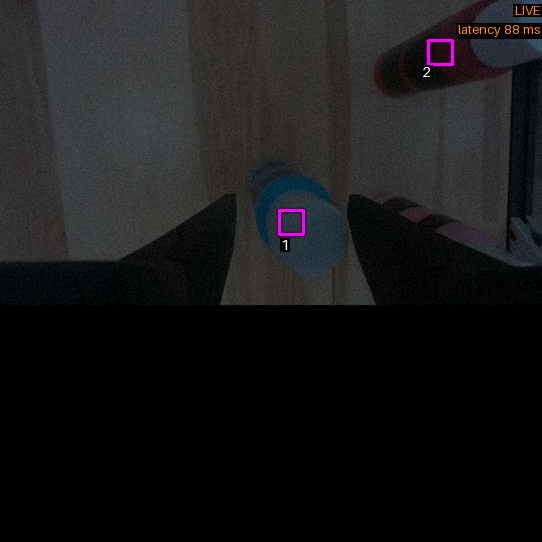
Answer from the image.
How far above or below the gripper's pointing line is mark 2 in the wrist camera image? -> Up by 5.7 cm
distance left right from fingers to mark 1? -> Left by 0.4 cm
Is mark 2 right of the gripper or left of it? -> Right
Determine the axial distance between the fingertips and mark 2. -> Around 3.9 cm
